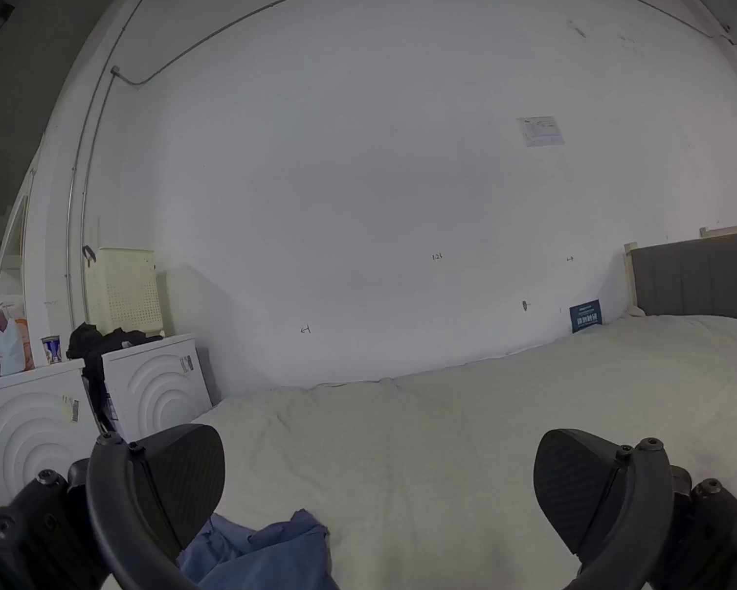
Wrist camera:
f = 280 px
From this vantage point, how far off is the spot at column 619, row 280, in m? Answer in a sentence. Relative to the camera, the spot at column 619, row 280 sits at a depth of 0.979 m.
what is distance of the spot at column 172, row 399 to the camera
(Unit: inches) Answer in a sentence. The distance from the camera to the spot at column 172, row 399 is 39.2 in.
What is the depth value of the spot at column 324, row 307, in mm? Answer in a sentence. In this image, the depth of the spot at column 324, row 307 is roughly 1232 mm.
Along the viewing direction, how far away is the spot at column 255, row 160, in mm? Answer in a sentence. The distance from the camera to the spot at column 255, row 160 is 1272 mm.
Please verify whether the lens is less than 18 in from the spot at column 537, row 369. nope
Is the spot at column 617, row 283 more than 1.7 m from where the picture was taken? nope
